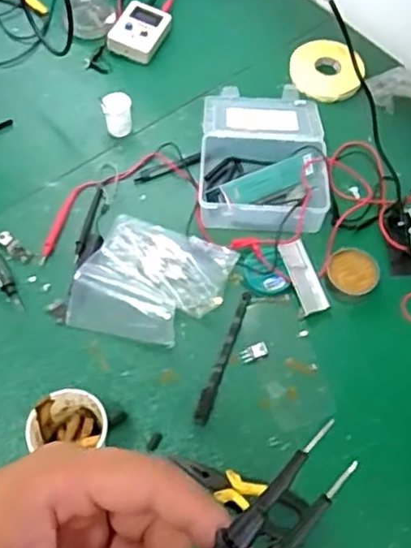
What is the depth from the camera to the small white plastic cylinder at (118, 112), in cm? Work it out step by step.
Edge pixels: (116, 91), (116, 138)
Real size parallel to the image plane ≈ 6.6 cm
Size in the image = 138 − 91 = 47 px
Focal length ≈ 640 px
Distance = focal length × real size / size in the image = 640 × 6.6 / 47 = 89.9 cm
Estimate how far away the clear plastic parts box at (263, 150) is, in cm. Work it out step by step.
Edge pixels: (264, 97), (264, 233)
Real size parallel to the image plane ≈ 18.6 cm
Size in the image = 233 − 97 = 136 px
Distance = focal length × real size / size in the image = 640 × 18.6 / 136 = 87.5 cm
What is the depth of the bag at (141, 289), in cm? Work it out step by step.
Edge pixels: (81, 266), (217, 307)
Real size parallel to the image plane ≈ 17.3 cm
Size in the image = √((217 − 81)² + (307 − 266)²) = 142 px
Distance = focal length × real size / size in the image = 640 × 17.3 / 142 = 78.0 cm
